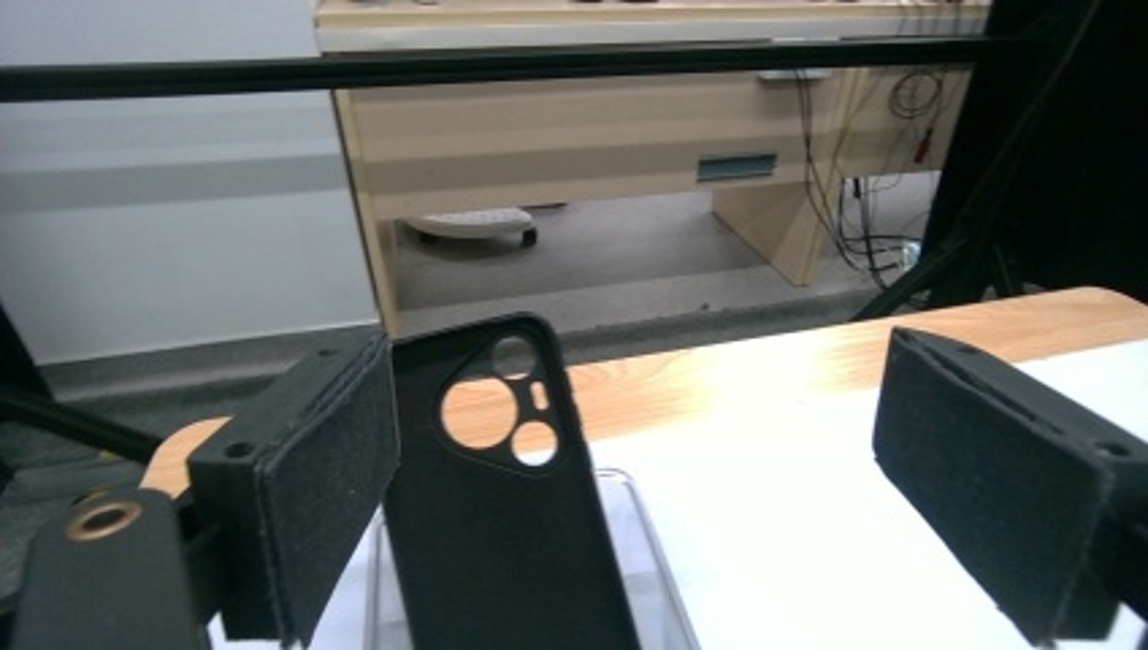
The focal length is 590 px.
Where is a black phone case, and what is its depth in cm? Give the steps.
Location: (496, 521)
Opposite edges: (388, 524), (591, 477)
Span in the image = √((591 - 388)² + (524 - 477)²) = 208 px
Actual span ≈ 7.8 cm
Depth = focal length × actual span / span in the image = 590 × 7.8 / 208 = 22.1 cm
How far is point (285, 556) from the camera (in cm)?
6.5
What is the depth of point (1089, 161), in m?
1.208
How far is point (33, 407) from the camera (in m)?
1.046
